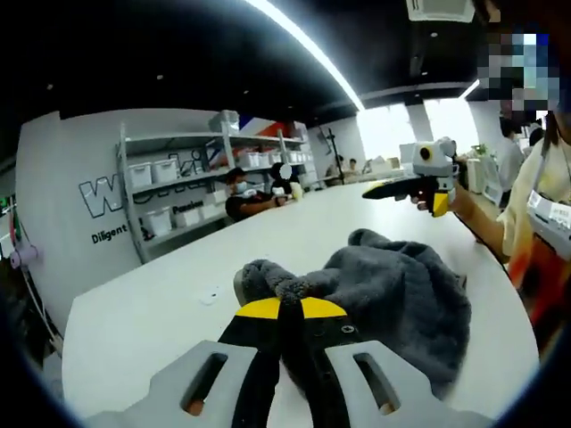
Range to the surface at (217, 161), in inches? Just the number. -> 121.8
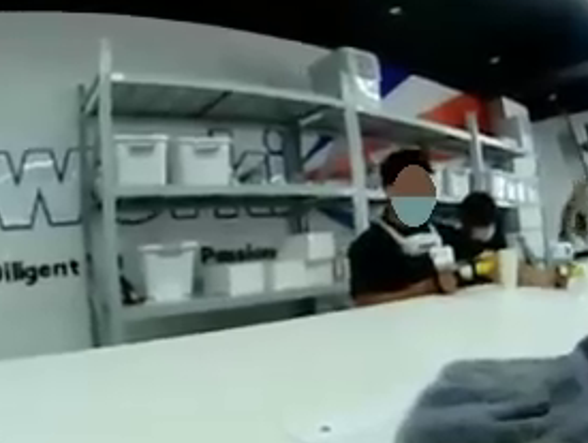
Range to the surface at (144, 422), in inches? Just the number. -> 16.9
